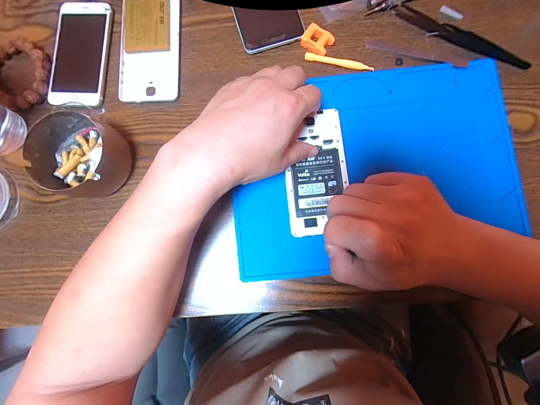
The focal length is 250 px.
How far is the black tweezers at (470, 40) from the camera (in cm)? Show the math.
Edge pixels: (394, 10), (530, 66)
True span parallel to the image plane ≈ 17.6 cm
Apparent span = √((530 − 394)² + (66 − 10)²) = 147 px
Depth = focal length × true span ÷ apparent span = 250 × 17.6 ÷ 147 = 29.9 cm
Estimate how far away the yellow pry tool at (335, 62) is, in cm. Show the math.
Edge pixels: (304, 55), (373, 69)
True span parallel to the image plane ≈ 8.5 cm
Apparent span = √((373 − 304)² + (69 − 55)²) = 70 px
Depth = focal length × true span ÷ apparent span = 250 × 8.5 ÷ 70 = 30.4 cm
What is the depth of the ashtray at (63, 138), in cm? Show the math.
Edge pixels: (22, 155), (132, 155)
True span parallel to the image plane ≈ 12.0 cm
Apparent span = 132 − 22 = 110 px
Depth = focal length × true span ÷ apparent span = 250 × 12.0 ÷ 110 = 27.3 cm
